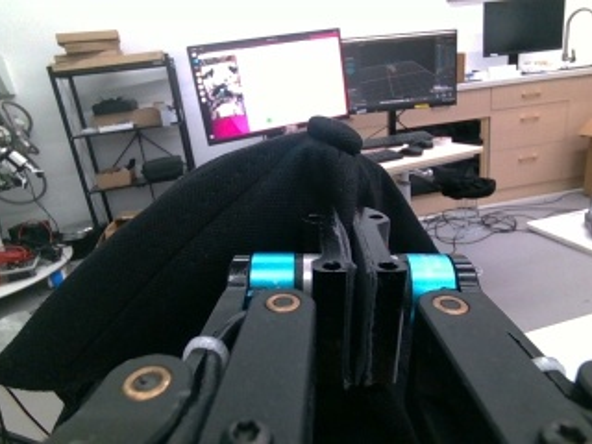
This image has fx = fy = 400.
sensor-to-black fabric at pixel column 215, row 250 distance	0.4 feet
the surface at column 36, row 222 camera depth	8.9 feet
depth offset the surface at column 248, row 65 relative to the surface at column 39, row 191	-4.3 feet
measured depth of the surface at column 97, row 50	8.4 feet
